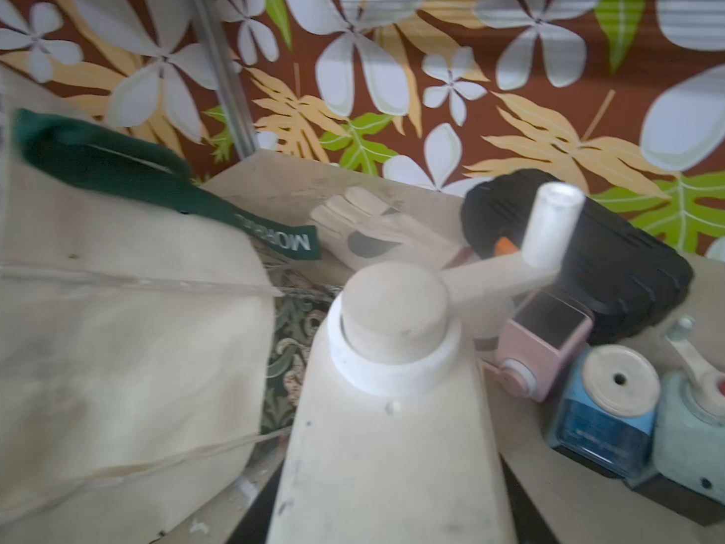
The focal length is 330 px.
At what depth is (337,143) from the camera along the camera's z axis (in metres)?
0.672

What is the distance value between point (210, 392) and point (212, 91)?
0.680 metres

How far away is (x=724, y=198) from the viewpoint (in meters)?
0.372

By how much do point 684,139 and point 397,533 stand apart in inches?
20.19

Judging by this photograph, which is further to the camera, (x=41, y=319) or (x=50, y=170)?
(x=50, y=170)

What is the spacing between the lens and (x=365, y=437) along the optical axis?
77mm

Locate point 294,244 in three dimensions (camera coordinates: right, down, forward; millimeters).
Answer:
(-70, -27, 360)

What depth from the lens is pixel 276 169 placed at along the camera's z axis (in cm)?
70.8

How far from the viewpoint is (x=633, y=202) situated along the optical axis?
1.413 feet

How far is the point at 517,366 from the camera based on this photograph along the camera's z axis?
290 millimetres

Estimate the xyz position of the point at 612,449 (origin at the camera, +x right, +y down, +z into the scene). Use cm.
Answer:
(17.4, 11.5, 21.7)

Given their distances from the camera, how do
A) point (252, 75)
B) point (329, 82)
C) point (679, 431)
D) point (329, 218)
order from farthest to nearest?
point (252, 75) > point (329, 82) > point (329, 218) > point (679, 431)

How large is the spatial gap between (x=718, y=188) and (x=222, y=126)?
0.851 metres

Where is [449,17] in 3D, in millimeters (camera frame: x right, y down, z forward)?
(115, -311, 439)

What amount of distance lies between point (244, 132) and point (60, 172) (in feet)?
2.110

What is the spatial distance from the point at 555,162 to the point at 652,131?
109 mm

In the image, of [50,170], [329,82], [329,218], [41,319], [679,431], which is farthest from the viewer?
[329,82]

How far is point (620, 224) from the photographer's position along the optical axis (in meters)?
0.358

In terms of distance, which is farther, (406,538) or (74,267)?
(74,267)

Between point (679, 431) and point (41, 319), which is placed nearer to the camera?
point (41, 319)

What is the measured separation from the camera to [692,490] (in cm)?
19.7

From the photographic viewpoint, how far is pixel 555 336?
0.258 m

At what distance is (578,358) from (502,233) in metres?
0.165
